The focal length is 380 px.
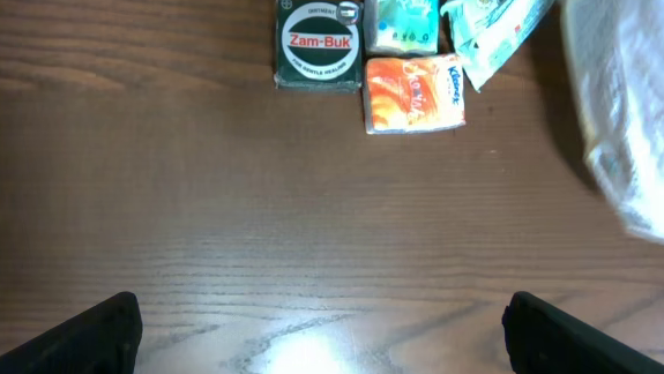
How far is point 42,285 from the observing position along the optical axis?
0.878 feet

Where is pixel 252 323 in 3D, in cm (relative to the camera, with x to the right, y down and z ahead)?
(-6.3, 10.7, 29.3)

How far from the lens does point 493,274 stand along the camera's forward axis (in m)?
0.323

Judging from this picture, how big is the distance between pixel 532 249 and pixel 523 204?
1.58 inches

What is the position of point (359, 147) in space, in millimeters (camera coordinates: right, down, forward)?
(22, -32, 300)

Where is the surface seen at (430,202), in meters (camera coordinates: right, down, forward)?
(0.080, 0.013, 0.311)

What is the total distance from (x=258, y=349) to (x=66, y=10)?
0.955 ft

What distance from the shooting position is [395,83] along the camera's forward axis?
0.897 ft

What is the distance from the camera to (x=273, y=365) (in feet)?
0.974

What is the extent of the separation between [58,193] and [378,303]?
0.258 metres

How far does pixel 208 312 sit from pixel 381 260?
0.142m

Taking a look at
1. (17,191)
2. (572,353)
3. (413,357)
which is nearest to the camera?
(572,353)

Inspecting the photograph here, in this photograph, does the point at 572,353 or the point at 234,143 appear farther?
the point at 234,143

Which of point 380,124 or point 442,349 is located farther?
point 442,349

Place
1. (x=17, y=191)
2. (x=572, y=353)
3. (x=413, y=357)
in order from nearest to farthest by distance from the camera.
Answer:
(x=572, y=353) → (x=17, y=191) → (x=413, y=357)

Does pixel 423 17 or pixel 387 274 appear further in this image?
pixel 387 274

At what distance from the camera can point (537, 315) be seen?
0.082 m

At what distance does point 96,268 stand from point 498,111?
0.342 meters

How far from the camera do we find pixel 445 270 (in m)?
0.316

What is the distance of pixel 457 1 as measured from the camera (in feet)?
0.873

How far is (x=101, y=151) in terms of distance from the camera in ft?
0.886

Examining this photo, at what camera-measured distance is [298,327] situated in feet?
0.980

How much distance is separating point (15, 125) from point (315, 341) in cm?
27.6
